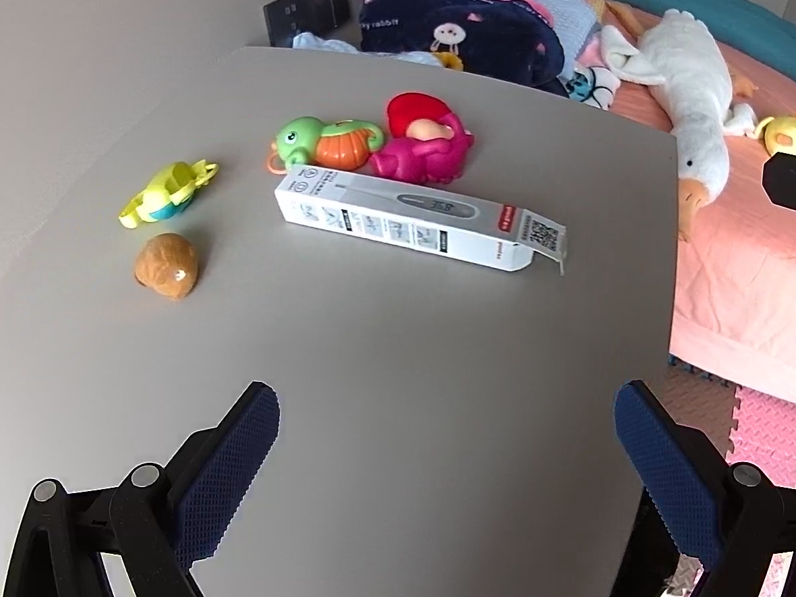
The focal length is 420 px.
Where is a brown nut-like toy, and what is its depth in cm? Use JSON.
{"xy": [168, 266], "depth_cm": 19.2}
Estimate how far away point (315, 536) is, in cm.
14.7
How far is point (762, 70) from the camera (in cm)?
116.7
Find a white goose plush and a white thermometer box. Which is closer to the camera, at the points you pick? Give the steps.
White goose plush: at (677, 59), depth ≈ 77.4 cm
White thermometer box: at (400, 214), depth ≈ 21.5 cm
Compare the depths: 21.5 < 77.4
Answer: white thermometer box
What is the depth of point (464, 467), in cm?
16.9
